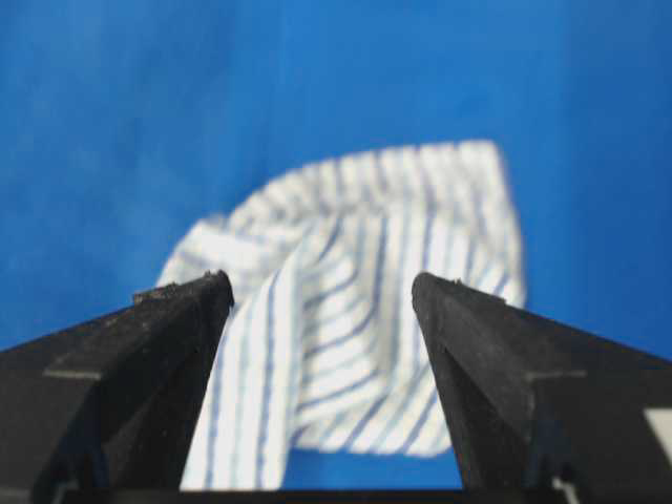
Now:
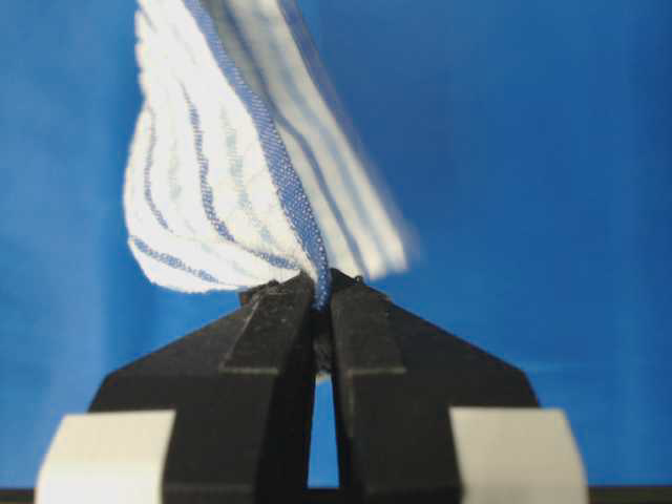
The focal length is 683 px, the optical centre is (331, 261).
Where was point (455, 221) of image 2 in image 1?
hidden
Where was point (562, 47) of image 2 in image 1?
[634, 180]
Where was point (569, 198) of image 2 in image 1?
[632, 316]
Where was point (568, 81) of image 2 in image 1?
[638, 210]
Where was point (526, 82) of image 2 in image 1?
[598, 207]
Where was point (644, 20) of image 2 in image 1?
out of view
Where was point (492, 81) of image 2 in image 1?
[567, 202]
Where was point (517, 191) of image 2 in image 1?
[582, 303]
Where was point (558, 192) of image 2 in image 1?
[621, 308]
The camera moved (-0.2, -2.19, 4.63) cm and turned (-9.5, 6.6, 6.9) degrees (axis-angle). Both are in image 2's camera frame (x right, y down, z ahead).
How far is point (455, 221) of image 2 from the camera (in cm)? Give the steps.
Match in image 1: hidden, so can't triangulate
Depth by eye ≈ 39.2 cm
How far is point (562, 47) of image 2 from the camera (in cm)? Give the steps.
Match in image 1: (634, 180)
Lens distortion: small
Without the rotation = (634, 180) rotated by (9.5, -6.6, -6.9) degrees = (535, 36)
Shift in x = 535 − 562 = -27 px
Pixels from centre = 535 − 331 = 204 px
Depth = (focal length × move right − pixels from centre × move ahead) ÷ shift = (683 × (-0.2) − 204 × 4.63) ÷ (-27) = (-136.6 − 944.52) ÷ (-27) = -1081.12 ÷ (-27) = 40.0 cm
